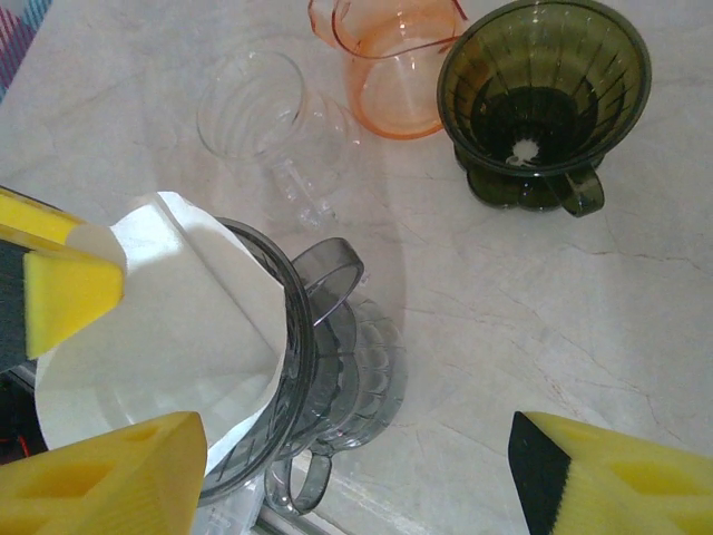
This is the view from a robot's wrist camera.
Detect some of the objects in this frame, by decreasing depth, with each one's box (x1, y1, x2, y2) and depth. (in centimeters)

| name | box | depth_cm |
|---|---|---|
| clear glass mug | [197, 42, 361, 228] | 39.5 |
| orange glass pitcher | [309, 0, 467, 139] | 36.3 |
| green glass coffee dripper | [438, 0, 652, 216] | 28.5 |
| white paper coffee filter | [36, 193, 287, 474] | 15.6 |

